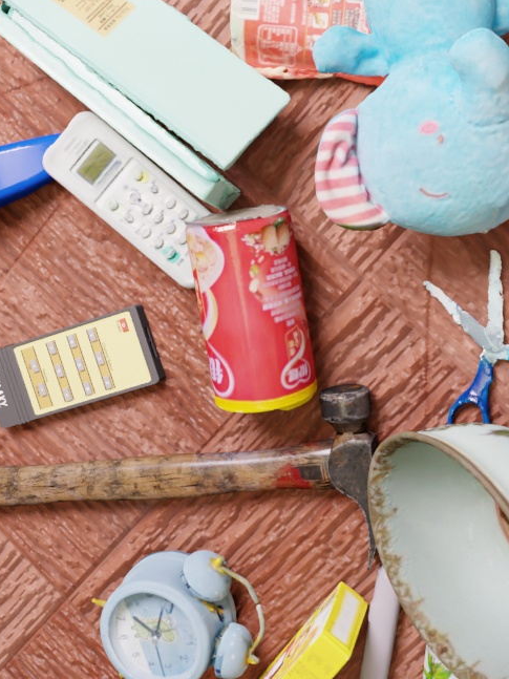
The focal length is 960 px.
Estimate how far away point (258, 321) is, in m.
0.574
